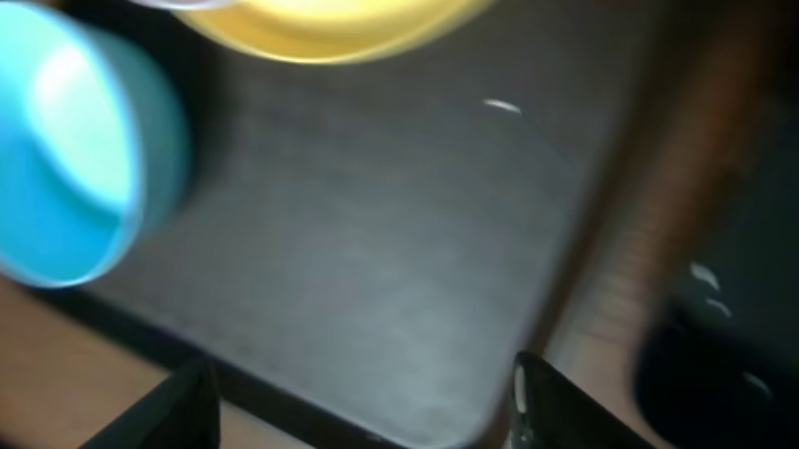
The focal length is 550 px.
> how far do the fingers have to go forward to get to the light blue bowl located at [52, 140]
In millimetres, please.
About 196 mm
